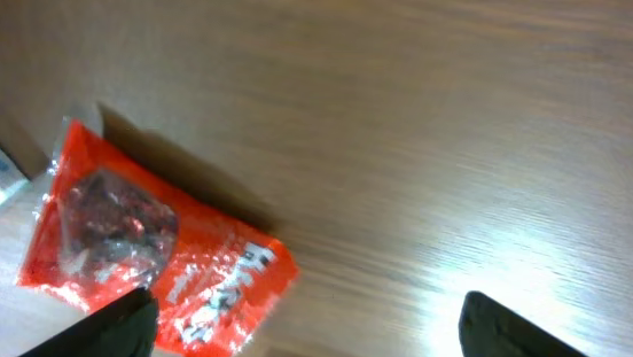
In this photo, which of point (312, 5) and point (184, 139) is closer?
point (312, 5)

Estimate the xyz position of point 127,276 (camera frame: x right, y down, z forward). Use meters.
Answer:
(-0.115, 0.059, 0.223)

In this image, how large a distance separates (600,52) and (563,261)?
4.65 inches

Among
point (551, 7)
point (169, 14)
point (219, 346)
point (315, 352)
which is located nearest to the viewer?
point (551, 7)

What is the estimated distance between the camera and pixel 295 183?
0.229m

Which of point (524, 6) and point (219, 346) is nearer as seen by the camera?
point (524, 6)

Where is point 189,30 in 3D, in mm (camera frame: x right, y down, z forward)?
(-70, -82, 203)

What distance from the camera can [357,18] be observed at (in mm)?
189

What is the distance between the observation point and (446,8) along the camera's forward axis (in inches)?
7.16

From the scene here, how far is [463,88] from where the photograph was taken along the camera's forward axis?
0.195 m

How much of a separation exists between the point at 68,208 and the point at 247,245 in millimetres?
111

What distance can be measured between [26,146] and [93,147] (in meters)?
0.066

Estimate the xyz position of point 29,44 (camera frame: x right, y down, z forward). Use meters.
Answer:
(-0.175, -0.082, 0.219)

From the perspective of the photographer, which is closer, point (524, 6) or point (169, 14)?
point (524, 6)

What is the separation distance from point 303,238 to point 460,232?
9.7 cm

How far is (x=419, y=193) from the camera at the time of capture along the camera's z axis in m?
0.220

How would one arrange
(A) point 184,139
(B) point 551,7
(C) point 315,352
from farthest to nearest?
(C) point 315,352 → (A) point 184,139 → (B) point 551,7

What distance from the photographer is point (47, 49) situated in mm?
219

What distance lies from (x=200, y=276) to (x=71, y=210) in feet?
0.286

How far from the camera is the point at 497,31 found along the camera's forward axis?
183 millimetres

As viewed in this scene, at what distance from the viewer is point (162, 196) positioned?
0.740 ft

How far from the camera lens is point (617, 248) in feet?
0.707

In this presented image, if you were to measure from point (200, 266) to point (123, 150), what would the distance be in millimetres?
91
